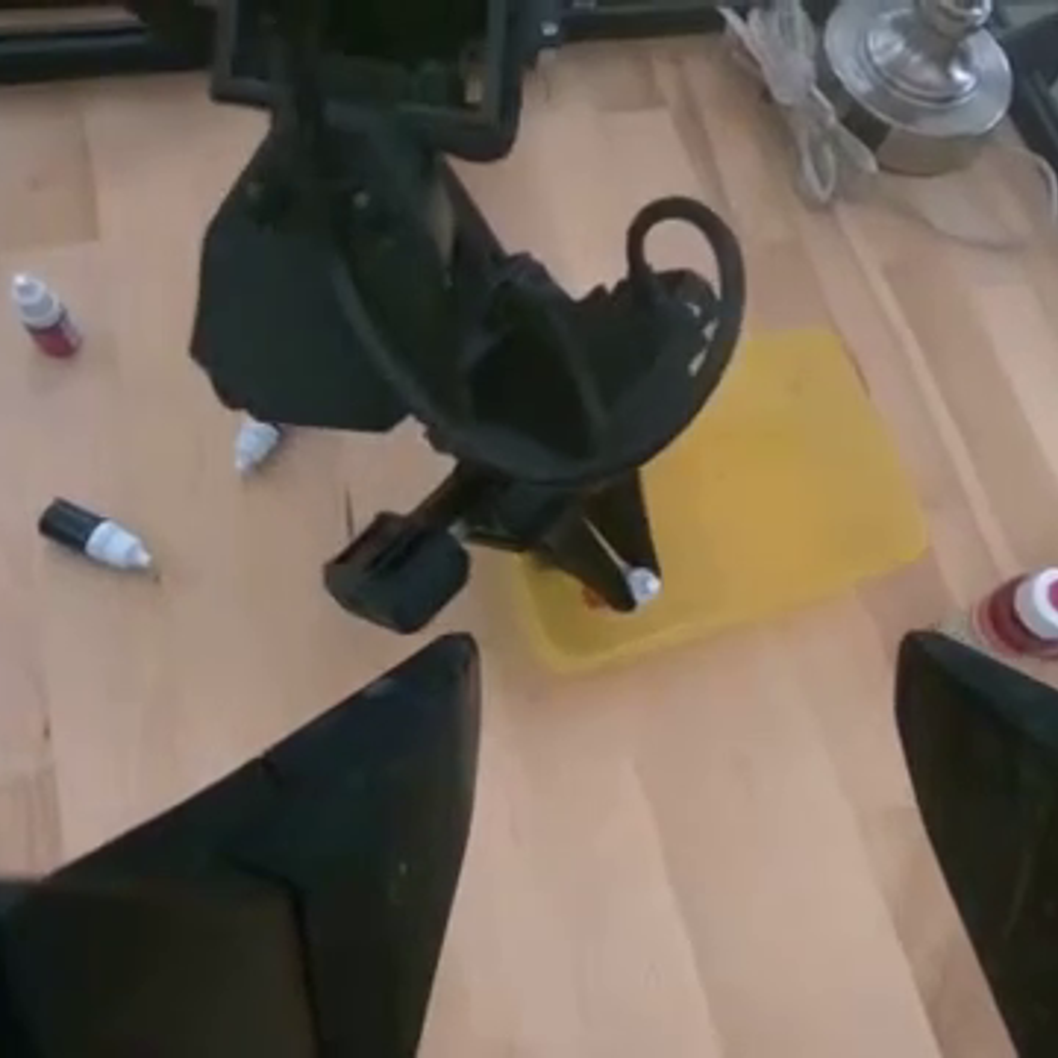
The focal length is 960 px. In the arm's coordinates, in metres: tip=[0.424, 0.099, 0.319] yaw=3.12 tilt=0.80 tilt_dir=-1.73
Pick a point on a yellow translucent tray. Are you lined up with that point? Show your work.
Yellow translucent tray: at (777, 486)
Going straight down, the gripper lands at: (534, 886)
Error right in the image ~ 0.121 m
Error up in the image ~ 0.200 m
Image right, in the arm's axes = (cos(yaw), sin(yaw)) = (cos(3.12), sin(3.12)) = (-1.000, 0.022)
Image up, in the arm's axes = (-sin(yaw), cos(yaw)) = (-0.022, -1.000)
Move = error right * image right + error up * image up = 0.121 * (-1.000, 0.022) + 0.200 * (-0.022, -1.000) = (-0.125, -0.197) m
New position = tip + move = (0.424, 0.099) + (-0.125, -0.197) = (0.299, -0.098) m
Distance to move = sqrt((-0.125)**2 + (-0.197)**2) = 0.233 m
Lined up (within 0.02 m)? 0.233 >= 0.02, so no
